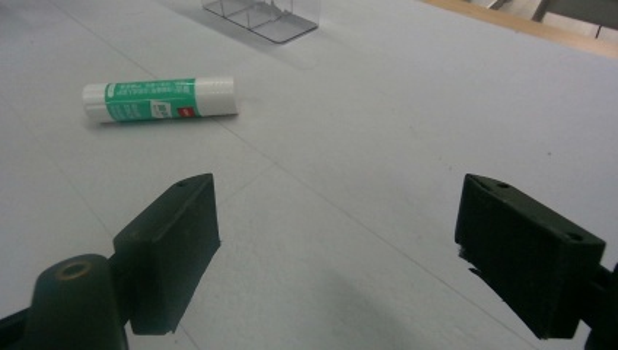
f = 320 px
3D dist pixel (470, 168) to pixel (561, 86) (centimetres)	14.2
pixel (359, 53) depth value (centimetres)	28.8
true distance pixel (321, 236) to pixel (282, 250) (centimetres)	2.1
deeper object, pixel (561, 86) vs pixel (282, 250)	pixel (561, 86)
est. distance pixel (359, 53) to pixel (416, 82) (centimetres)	6.2
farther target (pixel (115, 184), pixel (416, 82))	pixel (416, 82)
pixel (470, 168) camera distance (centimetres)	19.8
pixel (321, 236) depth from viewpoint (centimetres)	16.4
